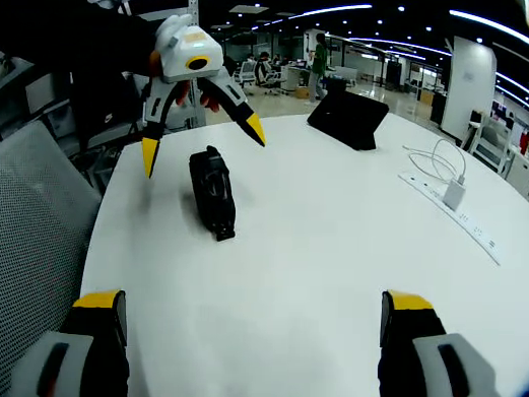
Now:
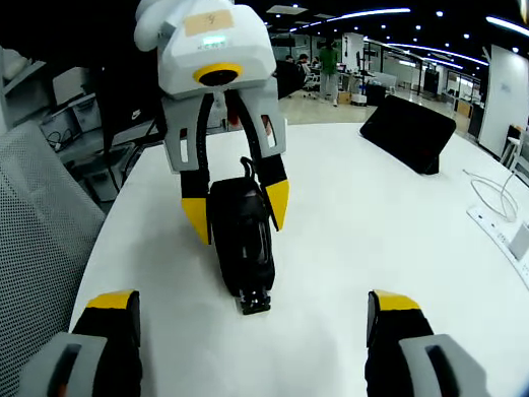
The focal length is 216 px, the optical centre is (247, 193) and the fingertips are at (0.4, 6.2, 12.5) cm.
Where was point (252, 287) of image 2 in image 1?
[221, 220]
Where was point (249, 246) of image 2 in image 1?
[217, 187]
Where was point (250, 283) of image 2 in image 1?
[219, 218]
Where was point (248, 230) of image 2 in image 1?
[215, 179]
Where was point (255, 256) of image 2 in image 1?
[221, 195]
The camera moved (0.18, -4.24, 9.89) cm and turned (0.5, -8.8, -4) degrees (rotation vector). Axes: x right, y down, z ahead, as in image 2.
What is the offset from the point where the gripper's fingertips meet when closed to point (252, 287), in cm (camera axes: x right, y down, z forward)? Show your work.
In image 1: (221, 220)
Lens distortion: too large to triangulate
Depth by eye ≈ 16.3 cm
Right of the camera ≈ 0.4 cm
Down from the camera ≈ 7.6 cm
Offset = (right, down, depth) − fingertips = (0.4, 7.6, 16.3) − (0.4, 6.2, 12.5) = (0.0, 1.4, 3.8) cm
Would the fingertips close on that exact spot? no
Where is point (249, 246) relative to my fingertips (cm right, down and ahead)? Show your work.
In image 1: (217, 187)
Lens distortion: small
Without the rotation = (217, 187) rotated by (-0.5, 8.8, 4) degrees = (251, 188)
Shift in y = 188 − 246 = -58 px
Pixels from centre = 188 − 193 = -5 px
Depth = (focal length × move down − pixels from centre × move ahead) ÷ shift = (216 × (-4.24) − (-5) × 9.89) ÷ (-58) = (-915.84 − (-49.45)) ÷ (-58) = -866.39 ÷ (-58) = 14.9 cm
Right of the camera = (x − centre x) × depth ÷ focal length = (249 − 247) × 14.9 ÷ 216 = 0.1 cm
Down from the camera = (y − centre y) × depth ÷ focal length = (246 − 193) × 14.9 ÷ 216 = 3.7 cm
Offset = (right, down, depth) − fingertips = (0.1, 3.7, 14.9) − (0.4, 6.2, 12.5) = (-0.3, -2.5, 2.4) cm
Would the fingertips close on that exact spot? no
